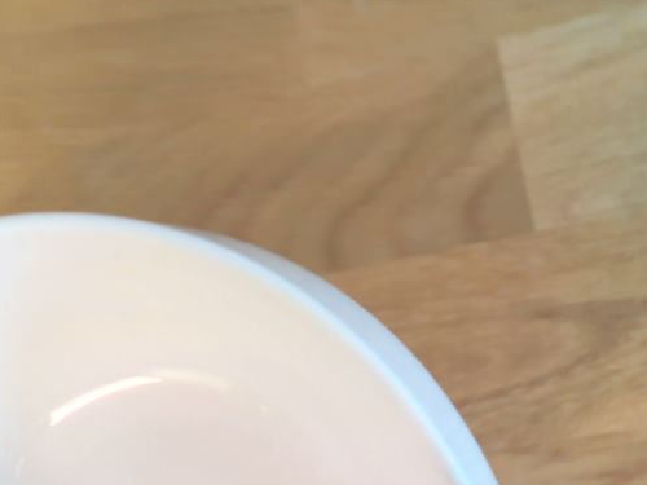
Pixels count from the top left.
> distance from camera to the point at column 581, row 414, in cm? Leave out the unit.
18.4
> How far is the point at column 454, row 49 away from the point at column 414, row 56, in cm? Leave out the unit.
1.0
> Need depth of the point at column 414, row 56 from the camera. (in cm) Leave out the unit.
20.5
